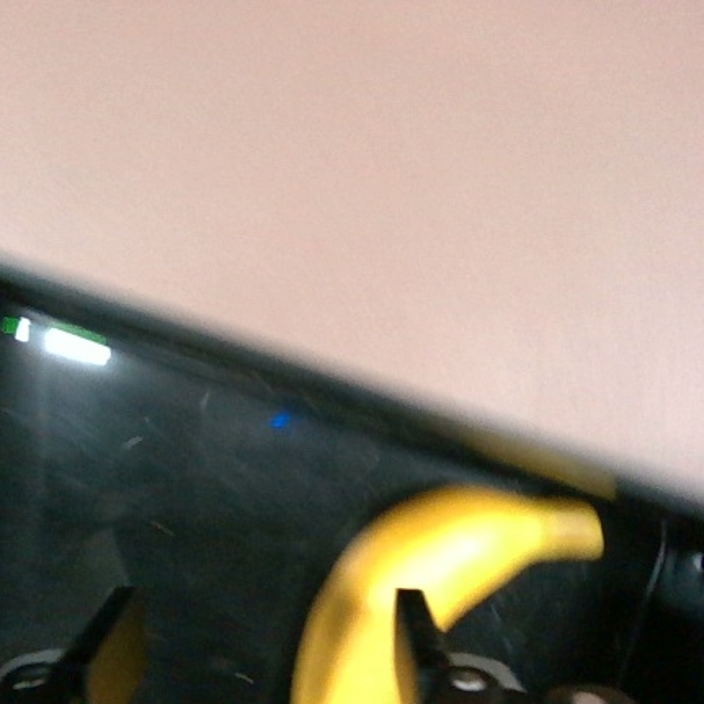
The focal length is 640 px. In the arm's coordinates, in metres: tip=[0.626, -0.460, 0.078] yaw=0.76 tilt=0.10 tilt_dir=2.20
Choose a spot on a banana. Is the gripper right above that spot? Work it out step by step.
Banana: pixel (464, 556)
Where the gripper would land: (276, 564)
Error right in the picture ≈ 0.066 m
Error up in the picture ≈ 0.008 m
Picture right, in the arm's axes = (cos(yaw), sin(yaw)) = (cos(0.76), sin(0.76)) = (0.725, 0.689)
Picture up, in the arm's axes = (-sin(yaw), cos(yaw)) = (-0.689, 0.725)
Move = error right × picture right + error up × picture up = 0.066 × (0.725, 0.689) + 0.008 × (-0.689, 0.725) = (0.042, 0.051) m
New position = tip + move = (0.626, -0.460) + (0.042, 0.051) = (0.668, -0.409) m
Distance to move = √(0.042² + 0.051²) = 0.066 m
Lined up (within 0.02 m)? 0.066 ≥ 0.02, so no
